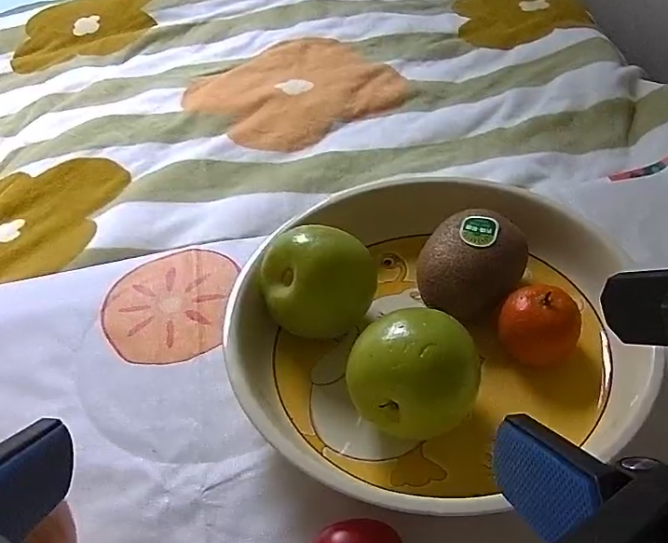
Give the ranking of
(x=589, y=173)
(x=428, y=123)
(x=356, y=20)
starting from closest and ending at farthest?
(x=589, y=173)
(x=428, y=123)
(x=356, y=20)

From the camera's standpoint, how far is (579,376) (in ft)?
1.012

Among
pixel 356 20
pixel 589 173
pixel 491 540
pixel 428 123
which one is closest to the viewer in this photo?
pixel 491 540

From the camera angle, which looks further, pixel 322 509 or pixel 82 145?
pixel 82 145

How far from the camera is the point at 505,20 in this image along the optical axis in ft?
3.244

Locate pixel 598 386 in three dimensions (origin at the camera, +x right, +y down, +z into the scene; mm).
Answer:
(122, 53, 301)

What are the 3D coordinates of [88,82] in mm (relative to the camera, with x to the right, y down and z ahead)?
(-361, -281, 958)

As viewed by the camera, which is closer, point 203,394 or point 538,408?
point 538,408

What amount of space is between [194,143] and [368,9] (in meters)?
0.416

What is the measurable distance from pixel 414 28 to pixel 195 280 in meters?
0.751

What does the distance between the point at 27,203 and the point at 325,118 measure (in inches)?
14.58

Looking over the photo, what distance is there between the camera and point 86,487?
0.288 m

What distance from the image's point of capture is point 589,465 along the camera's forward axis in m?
0.107

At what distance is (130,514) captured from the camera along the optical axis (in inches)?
10.96

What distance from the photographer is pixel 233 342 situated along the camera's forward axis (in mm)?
302

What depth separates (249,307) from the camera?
1.060ft

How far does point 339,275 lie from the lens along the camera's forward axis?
1.026ft

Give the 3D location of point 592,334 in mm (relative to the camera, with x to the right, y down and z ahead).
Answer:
(127, 31, 324)

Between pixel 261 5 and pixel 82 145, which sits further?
pixel 261 5

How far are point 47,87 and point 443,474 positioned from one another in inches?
36.03

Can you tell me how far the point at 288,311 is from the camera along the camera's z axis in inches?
12.39

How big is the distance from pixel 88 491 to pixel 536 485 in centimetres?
23.0

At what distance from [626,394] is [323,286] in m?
0.144
